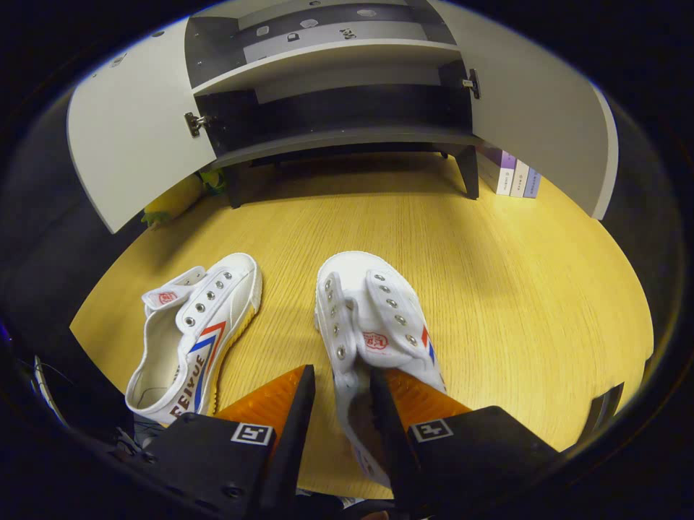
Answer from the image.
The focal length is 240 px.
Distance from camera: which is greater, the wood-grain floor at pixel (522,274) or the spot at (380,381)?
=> the wood-grain floor at pixel (522,274)
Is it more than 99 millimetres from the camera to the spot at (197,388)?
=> yes
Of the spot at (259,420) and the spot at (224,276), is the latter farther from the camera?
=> yes
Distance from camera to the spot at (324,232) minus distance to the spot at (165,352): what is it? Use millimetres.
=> 161 millimetres
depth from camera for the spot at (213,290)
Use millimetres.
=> 186 millimetres
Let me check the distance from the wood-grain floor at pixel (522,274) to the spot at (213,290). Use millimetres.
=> 325 millimetres
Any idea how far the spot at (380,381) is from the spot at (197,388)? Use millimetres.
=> 149 millimetres
